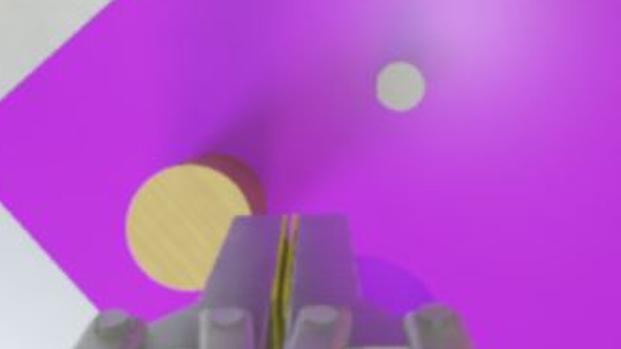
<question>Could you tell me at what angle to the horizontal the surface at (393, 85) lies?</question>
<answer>approximately 0°</answer>
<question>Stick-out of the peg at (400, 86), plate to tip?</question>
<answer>approximately 1.0 centimetres</answer>
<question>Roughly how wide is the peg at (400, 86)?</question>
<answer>approximately 1.2 centimetres</answer>
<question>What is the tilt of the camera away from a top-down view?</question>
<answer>approximately 5°</answer>
